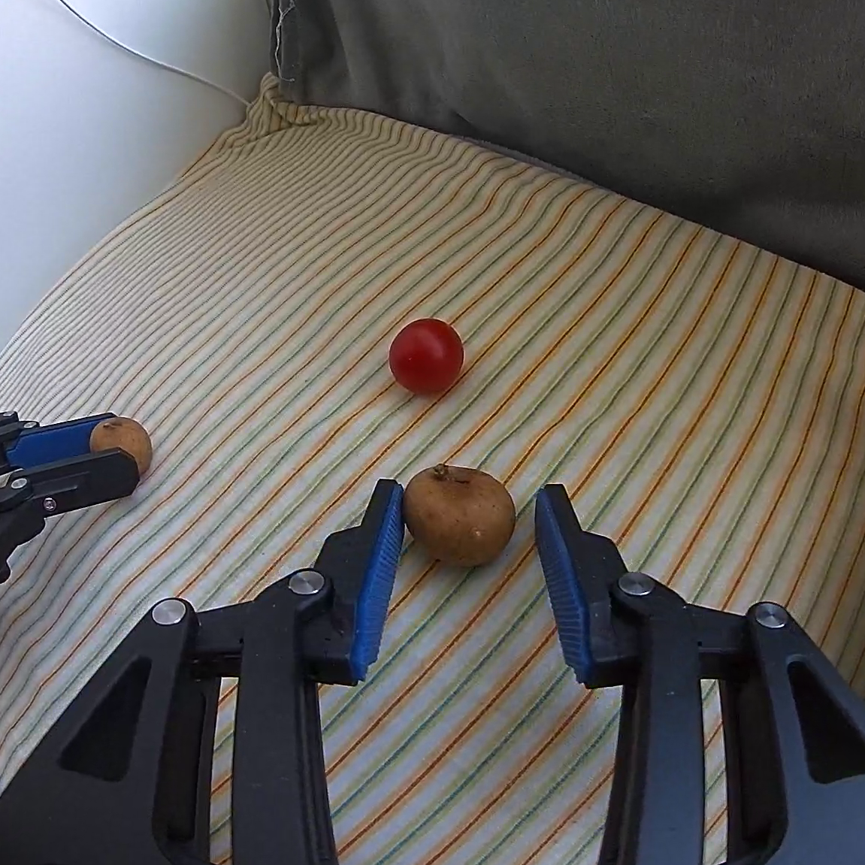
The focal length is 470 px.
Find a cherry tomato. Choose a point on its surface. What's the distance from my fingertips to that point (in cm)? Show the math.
Where the fingertips would meet: at (468, 507), depth: about 12.9 cm
Cherry tomato: at (425, 353), depth: about 14.7 cm
Forward = object depth - fingertip depth = 14.7 - 12.9 = 1.8 cm
Right of the fingertips: about -1.3 cm
Down from the fingertips: about -4.5 cm
Total distance = sqrt(forward^2 + right^2 + down^2) = sqrt(1.8^2 + (-1.3)^2 + (-4.5)^2) = 5.0 cm
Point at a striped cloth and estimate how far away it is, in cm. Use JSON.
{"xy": [718, 403], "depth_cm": 13.9}
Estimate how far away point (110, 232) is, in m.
0.271
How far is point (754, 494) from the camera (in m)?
0.121
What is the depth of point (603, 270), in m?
0.181
